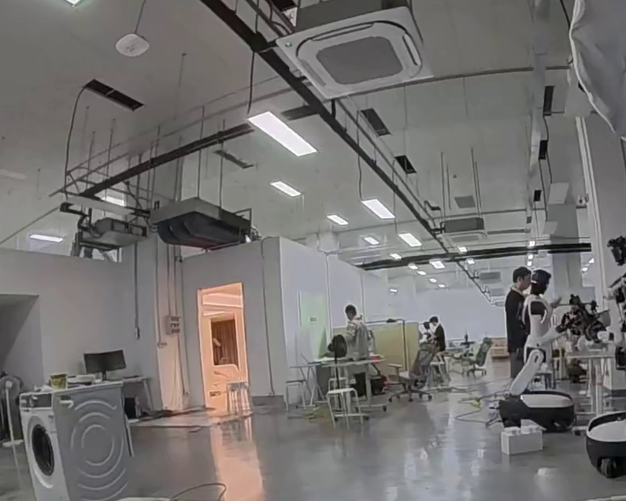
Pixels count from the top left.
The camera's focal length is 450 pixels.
Find the depth of the surface at 365,16. Give it in meters.
I'd estimate 3.10 metres.
Find the depth of the surface at 198,237. Give it in meters.
I'd estimate 7.82 metres.
Find the depth of the surface at 553,468. Give it in meters.
I'd estimate 2.40 metres.
Find the depth of the surface at 200,388. Give it in meters.
I'd estimate 7.75 metres.
Find the depth of the surface at 168,177. Give it in meters.
I'd estimate 8.30 metres.
Find the depth of the surface at 142,176. Give it in meters.
I'd estimate 8.16 metres.
